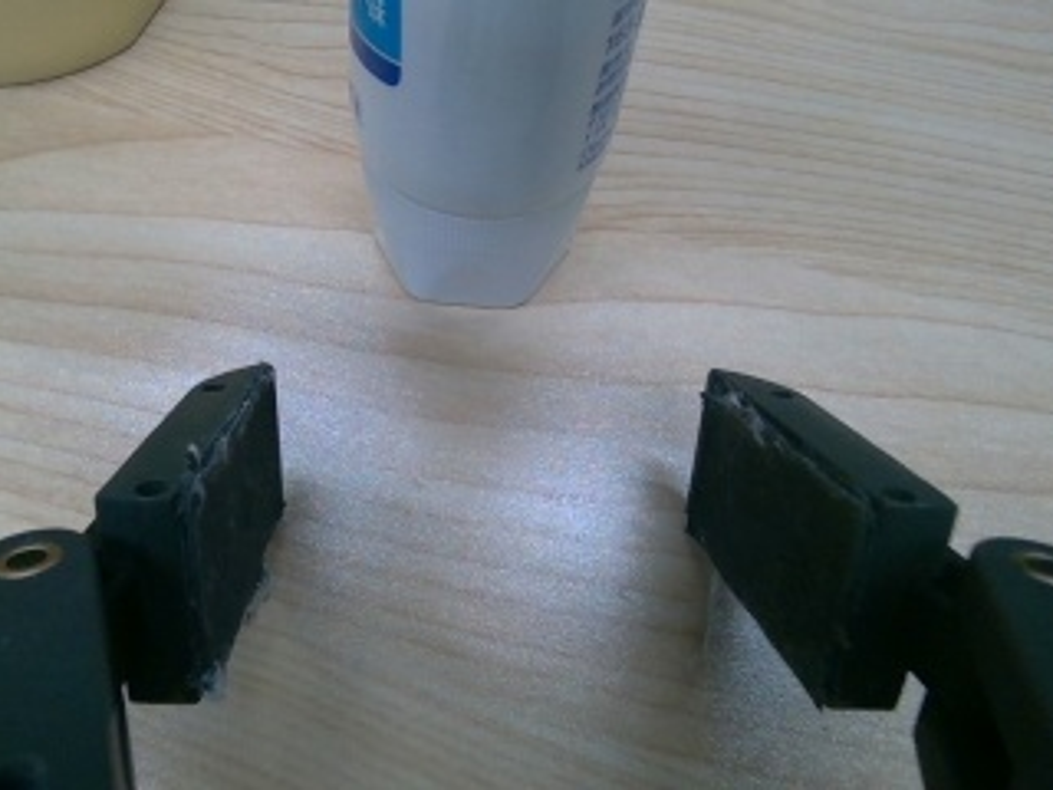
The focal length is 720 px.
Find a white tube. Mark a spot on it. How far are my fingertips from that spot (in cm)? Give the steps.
Where the fingertips would meet: pixel (486, 436), depth: about 11.2 cm
White tube: pixel (485, 83), depth: about 8.3 cm
Forward = object depth - fingertip depth = 8.3 - 11.2 = -2.9 cm
Right of the fingertips: about -0.2 cm
Down from the fingertips: about -4.3 cm
Total distance = sqrt(forward^2 + right^2 + down^2) = sqrt((-2.9)^2 + (-0.2)^2 + (-4.3)^2) = 5.2 cm
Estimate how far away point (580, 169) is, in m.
0.100
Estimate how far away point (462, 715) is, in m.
0.095
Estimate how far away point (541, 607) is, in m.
0.101
